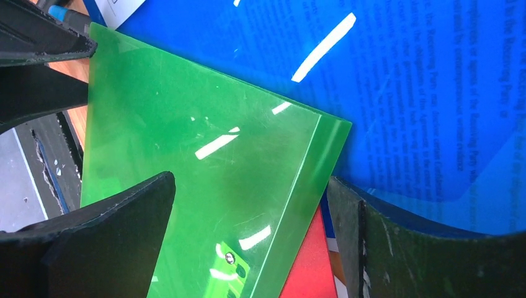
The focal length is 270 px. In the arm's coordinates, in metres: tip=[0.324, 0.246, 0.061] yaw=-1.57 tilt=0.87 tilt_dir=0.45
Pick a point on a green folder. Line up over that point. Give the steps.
Green folder: at (247, 146)
Going straight down, the gripper lands at: (254, 177)
Error right in the picture ≈ -0.004 m
Error up in the picture ≈ 0.018 m
Picture right, in the arm's axes = (cos(yaw), sin(yaw)) = (cos(-1.57), sin(-1.57)) = (0.001, -1.000)
Picture up, in the arm's axes = (-sin(yaw), cos(yaw)) = (1.000, 0.001)
Move = error right × picture right + error up × picture up = -0.004 × (0.001, -1.000) + 0.018 × (1.000, 0.001) = (0.018, 0.004) m
Goal = tip + move = (0.324, 0.246) + (0.018, 0.004) = (0.342, 0.250) m
Distance to move = √(0.018² + 0.004²) = 0.018 m
Lined up before moving (within 0.02 m)? 0.018 < 0.02, so yes
